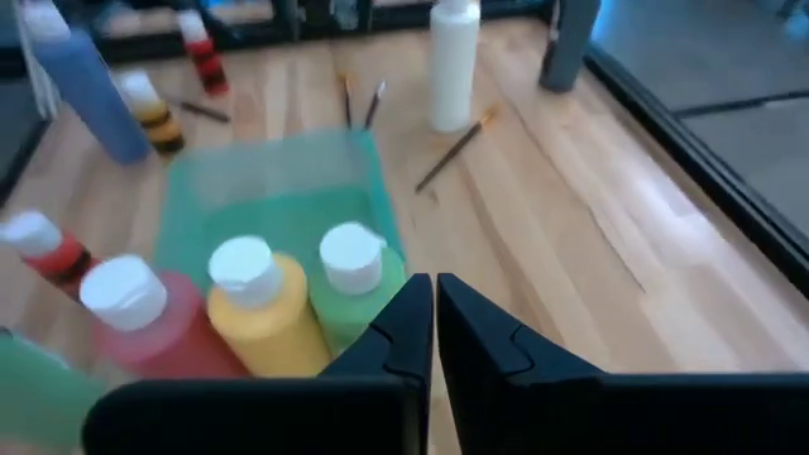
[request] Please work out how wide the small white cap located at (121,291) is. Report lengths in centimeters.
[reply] I'd estimate 3.4 centimeters.
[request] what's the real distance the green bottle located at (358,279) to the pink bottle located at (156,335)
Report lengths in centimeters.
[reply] They're about 9.6 centimeters apart.
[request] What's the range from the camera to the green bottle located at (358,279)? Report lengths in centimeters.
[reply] Around 19.0 centimeters.
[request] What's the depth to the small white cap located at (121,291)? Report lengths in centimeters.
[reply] It's about 17.3 centimeters away.
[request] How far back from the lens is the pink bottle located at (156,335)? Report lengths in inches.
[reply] About 7.3 inches from the camera.
